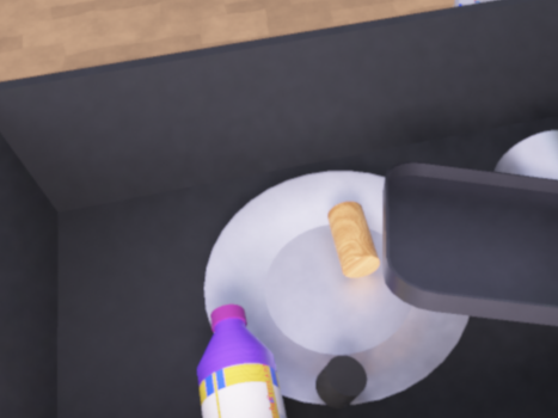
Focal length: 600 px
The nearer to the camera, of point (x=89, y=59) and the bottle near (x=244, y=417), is the bottle near (x=244, y=417).
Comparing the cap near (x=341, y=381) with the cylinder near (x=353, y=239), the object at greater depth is the cylinder.
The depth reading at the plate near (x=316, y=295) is 584 mm.
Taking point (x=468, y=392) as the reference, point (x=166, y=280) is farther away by 107 mm.
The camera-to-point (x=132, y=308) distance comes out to 604 mm.
